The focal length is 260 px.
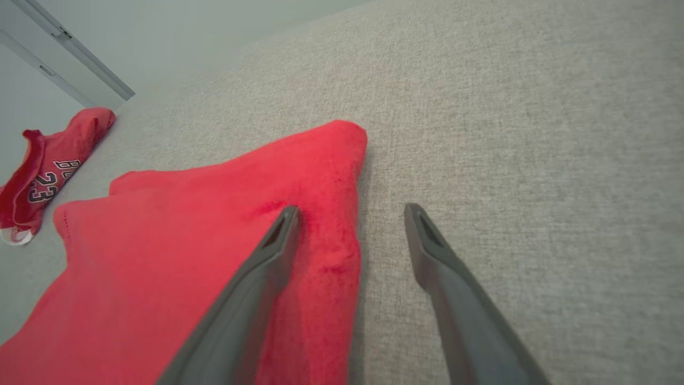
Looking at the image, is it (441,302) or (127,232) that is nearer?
(441,302)

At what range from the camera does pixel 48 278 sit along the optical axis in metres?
0.216

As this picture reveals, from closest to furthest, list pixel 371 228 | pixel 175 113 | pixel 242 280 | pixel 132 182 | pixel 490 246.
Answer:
1. pixel 242 280
2. pixel 490 246
3. pixel 371 228
4. pixel 132 182
5. pixel 175 113

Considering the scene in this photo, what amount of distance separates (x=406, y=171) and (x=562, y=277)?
0.070 metres

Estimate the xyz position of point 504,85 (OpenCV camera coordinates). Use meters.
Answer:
(0.083, -0.054, 0.133)

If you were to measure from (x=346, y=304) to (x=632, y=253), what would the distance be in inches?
3.72

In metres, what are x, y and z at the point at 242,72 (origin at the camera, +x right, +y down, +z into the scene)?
(-0.107, -0.127, 0.281)

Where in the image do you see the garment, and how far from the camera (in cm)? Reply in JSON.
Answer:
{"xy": [187, 240], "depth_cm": 12.9}

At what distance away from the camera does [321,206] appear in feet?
0.362

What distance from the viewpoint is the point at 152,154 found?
251 millimetres

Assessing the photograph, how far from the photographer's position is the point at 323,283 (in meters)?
0.096

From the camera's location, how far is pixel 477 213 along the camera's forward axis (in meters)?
0.104

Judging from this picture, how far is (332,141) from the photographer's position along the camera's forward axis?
0.402 feet

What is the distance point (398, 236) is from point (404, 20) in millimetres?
192

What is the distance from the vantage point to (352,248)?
0.102m

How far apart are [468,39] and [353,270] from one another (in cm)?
16.1

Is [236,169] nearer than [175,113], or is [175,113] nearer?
[236,169]

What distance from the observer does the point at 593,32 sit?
0.131 metres
